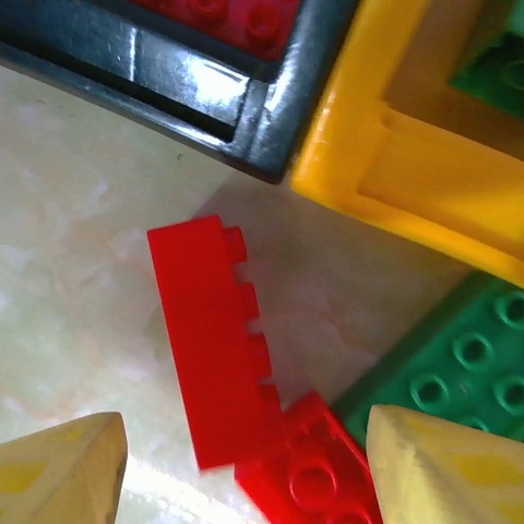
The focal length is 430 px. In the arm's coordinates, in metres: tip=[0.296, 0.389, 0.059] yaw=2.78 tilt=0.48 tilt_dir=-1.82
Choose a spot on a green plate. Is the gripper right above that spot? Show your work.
Green plate: pixel (481, 371)
Spot straight below the gripper: (249, 409)
Error right in the picture ≈ 0.063 m
Error up in the picture ≈ 0.007 m
Picture right, in the arm's axes = (cos(yaw), sin(yaw)) = (cos(2.78), sin(2.78)) = (-0.935, 0.354)
Picture up, in the arm's axes = (-sin(yaw), cos(yaw)) = (-0.354, -0.935)
Move = error right × picture right + error up × picture up = 0.063 × (-0.935, 0.354) + 0.007 × (-0.354, -0.935) = (-0.061, 0.016) m
Target = tip + move = (0.296, 0.389) + (-0.061, 0.016) = (0.235, 0.405) m
Length of the move = √((-0.061)² + 0.016²) = 0.063 m
Lined up (within 0.02 m)? 0.063 ≥ 0.02, so no
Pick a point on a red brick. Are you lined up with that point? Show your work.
Red brick: pixel (210, 355)
Spot straight below the gripper: (249, 409)
Error right in the picture ≈ -0.010 m
Error up in the picture ≈ 0.014 m
Picture right, in the arm's axes = (cos(yaw), sin(yaw)) = (cos(2.78), sin(2.78)) = (-0.935, 0.354)
Picture up, in the arm's axes = (-sin(yaw), cos(yaw)) = (-0.354, -0.935)
Move = error right × picture right + error up × picture up = -0.010 × (-0.935, 0.354) + 0.014 × (-0.354, -0.935) = (0.004, -0.017) m
Target = tip + move = (0.296, 0.389) + (0.004, -0.017) = (0.300, 0.372) m
Length of the move = √(0.004² + (-0.017)²) = 0.017 m
Lined up (within 0.02 m)? 0.017 < 0.02, so yes
